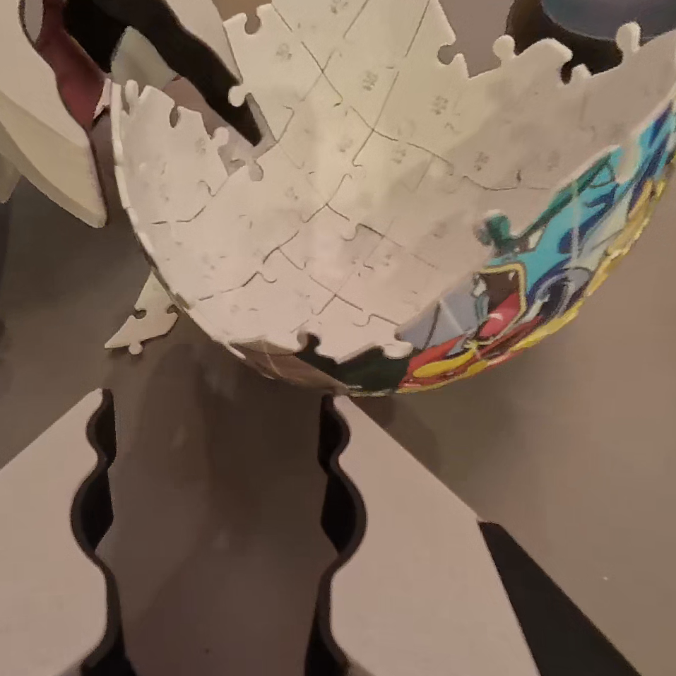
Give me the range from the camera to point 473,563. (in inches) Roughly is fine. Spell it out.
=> three inches
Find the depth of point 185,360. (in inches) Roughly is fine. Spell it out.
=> nine inches
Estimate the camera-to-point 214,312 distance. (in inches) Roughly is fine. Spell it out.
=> seven inches
